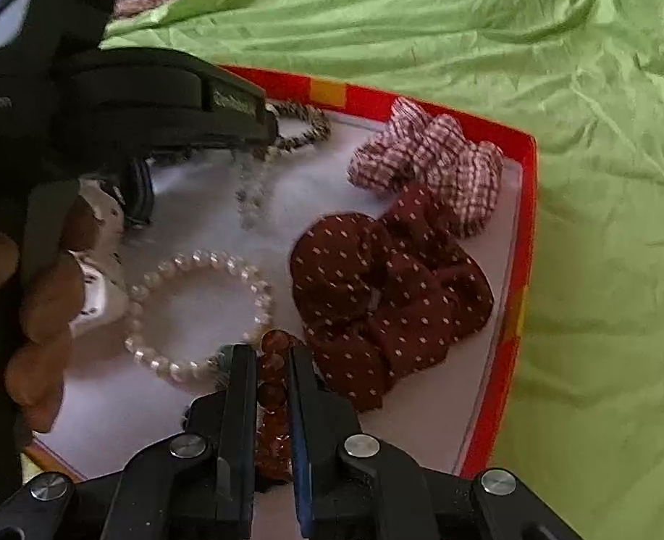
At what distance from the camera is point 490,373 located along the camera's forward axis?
0.17 metres

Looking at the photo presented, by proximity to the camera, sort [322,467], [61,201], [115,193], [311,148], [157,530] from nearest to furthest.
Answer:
[157,530] → [322,467] → [61,201] → [115,193] → [311,148]

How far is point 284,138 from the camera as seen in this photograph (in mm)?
256

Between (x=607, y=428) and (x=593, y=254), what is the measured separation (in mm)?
100

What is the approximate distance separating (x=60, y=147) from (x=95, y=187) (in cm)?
11.2

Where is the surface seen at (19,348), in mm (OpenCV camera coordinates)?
(-86, 24, 101)

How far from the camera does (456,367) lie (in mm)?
178

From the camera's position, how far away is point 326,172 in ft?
0.81

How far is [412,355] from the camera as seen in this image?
15.7cm

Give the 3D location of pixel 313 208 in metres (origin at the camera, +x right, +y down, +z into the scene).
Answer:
(-0.009, -0.032, 0.230)

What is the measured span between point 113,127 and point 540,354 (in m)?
0.19

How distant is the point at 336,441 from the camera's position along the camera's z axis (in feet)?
0.26

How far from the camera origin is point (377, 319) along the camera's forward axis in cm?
16.6

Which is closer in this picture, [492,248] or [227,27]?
[492,248]

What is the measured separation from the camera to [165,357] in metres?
0.18

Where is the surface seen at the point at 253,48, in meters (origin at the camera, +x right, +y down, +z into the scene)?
(-0.065, -0.194, 0.352)

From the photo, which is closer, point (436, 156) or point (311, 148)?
point (436, 156)

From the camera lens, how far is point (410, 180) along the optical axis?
0.21m

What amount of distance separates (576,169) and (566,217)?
0.05m

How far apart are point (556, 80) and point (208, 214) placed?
0.33 meters

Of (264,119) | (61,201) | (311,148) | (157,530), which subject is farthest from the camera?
(311,148)

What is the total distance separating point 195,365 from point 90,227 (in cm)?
7.4

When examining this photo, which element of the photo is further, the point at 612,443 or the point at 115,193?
the point at 115,193
